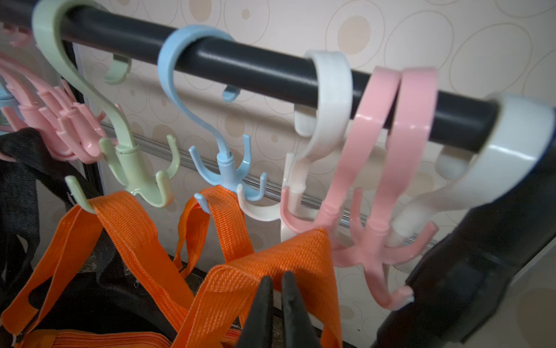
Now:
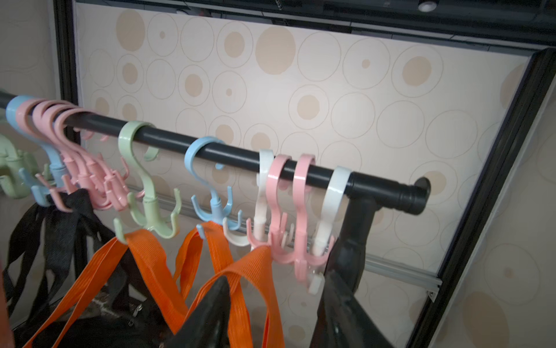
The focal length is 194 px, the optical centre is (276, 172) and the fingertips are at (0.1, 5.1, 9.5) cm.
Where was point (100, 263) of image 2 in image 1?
[67, 234]
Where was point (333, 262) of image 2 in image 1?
[436, 281]
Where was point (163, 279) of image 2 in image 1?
[152, 264]
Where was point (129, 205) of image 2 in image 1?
[104, 155]
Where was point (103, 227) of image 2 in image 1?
[65, 186]
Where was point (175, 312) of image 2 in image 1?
[173, 304]
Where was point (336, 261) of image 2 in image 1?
[445, 283]
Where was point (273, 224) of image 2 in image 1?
[330, 202]
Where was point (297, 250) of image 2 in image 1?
[369, 249]
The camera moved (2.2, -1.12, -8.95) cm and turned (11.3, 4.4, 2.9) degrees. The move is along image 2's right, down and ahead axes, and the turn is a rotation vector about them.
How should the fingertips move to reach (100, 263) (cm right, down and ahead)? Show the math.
Same point in image 1: (67, 234)
Lens distortion: small
Without the rotation = (67, 234) rotated by (-11.3, -4.4, -2.9) degrees = (12, 302)
Disparity in x = 12 - 100 = -88 px
Pixels from centre = 12 - 276 = -264 px
Depth = (focal length * move right - pixels from centre * move ahead) / disparity = (194 * 2.2 - (-264) * (-8.95)) / (-88) = (426.8 - 2362.8) / (-88) = -1936 / (-88) = 22.0 cm
Right of the camera: about -20.1 cm
Down from the camera: about 9.6 cm
From the fingertips = (right, down, depth) - fingertips = (-20.1, 9.6, 22.0) - (0.1, 5.1, 9.5) = (-20.2, 4.5, 12.5) cm
Between the fingers? no
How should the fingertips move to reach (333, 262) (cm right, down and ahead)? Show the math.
Same point in image 1: (436, 281)
Lens distortion: small
Without the rotation = (436, 281) rotated by (-11.3, -4.4, -2.9) degrees = (438, 320)
Disparity in x = 438 - 333 = 105 px
Pixels from centre = 438 - 276 = 162 px
Depth = (focal length * move right - pixels from centre * move ahead) / disparity = (194 * 2.2 - 162 * (-8.95)) / 105 = (426.8 - (-1449.9)) / 105 = 1876.7 / 105 = 17.9 cm
Right of the camera: about 5.2 cm
Down from the camera: about 7.7 cm
From the fingertips = (right, down, depth) - fingertips = (5.2, 7.7, 17.9) - (0.1, 5.1, 9.5) = (5.1, 2.6, 8.4) cm
Between the fingers? no
